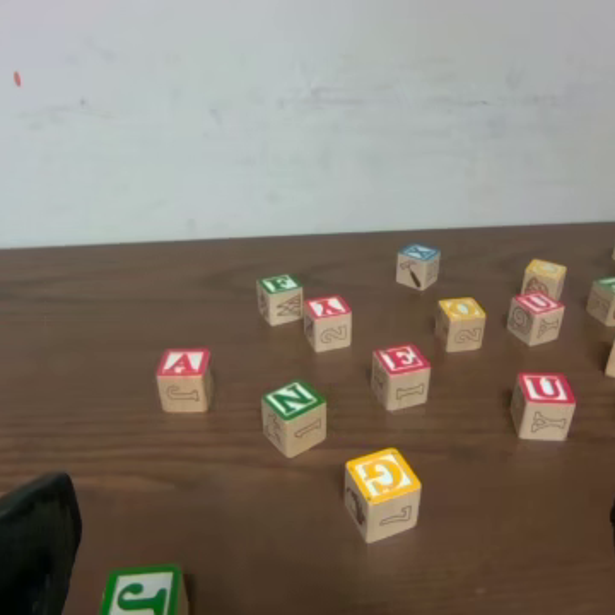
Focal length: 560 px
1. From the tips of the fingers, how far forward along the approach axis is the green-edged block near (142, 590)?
3.2 inches
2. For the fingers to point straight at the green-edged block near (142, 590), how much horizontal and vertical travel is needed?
3.2 inches to the left; 5.2 inches down
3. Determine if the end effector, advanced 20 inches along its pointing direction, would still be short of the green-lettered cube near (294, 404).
No
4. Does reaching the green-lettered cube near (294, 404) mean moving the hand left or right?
Left
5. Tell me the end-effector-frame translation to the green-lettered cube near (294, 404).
1.1 inches to the left; 4.9 inches down; 7.9 inches forward
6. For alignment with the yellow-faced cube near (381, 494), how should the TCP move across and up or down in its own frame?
0.8 inches to the right; 5.1 inches down
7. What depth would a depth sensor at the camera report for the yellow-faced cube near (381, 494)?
10.7 inches
